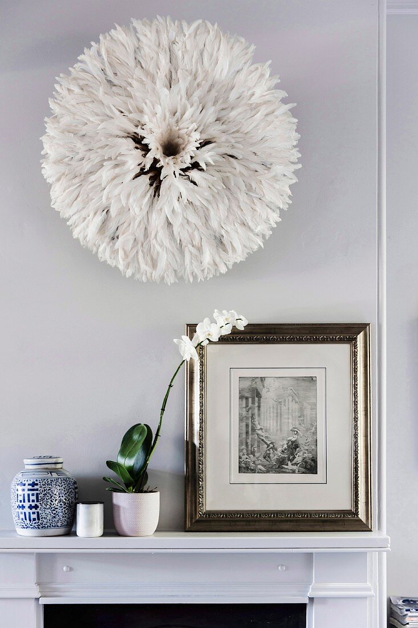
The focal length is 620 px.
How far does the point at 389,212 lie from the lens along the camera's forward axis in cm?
211

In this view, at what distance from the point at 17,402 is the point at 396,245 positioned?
1.34 meters

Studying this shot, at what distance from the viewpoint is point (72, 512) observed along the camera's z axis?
66.4 inches

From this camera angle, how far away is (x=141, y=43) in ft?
5.44

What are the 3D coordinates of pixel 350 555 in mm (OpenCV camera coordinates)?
(394, 668, 1705)

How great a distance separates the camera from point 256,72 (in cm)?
168

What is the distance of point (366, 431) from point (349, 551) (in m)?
0.34

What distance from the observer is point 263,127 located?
1.68 metres

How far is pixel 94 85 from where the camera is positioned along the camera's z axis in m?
1.67

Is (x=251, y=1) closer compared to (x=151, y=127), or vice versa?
(x=151, y=127)

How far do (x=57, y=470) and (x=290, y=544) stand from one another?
2.16ft

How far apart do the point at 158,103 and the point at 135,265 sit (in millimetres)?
442

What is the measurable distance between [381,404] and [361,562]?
1.47ft

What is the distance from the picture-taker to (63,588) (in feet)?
5.54

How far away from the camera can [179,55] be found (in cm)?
165

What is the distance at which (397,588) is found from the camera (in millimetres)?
1999

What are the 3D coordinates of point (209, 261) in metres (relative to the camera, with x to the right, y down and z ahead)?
(0.00, -0.15, 1.74)

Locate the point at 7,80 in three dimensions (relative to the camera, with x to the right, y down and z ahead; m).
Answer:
(-0.62, -0.72, 1.89)

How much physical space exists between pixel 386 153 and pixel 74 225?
110 centimetres
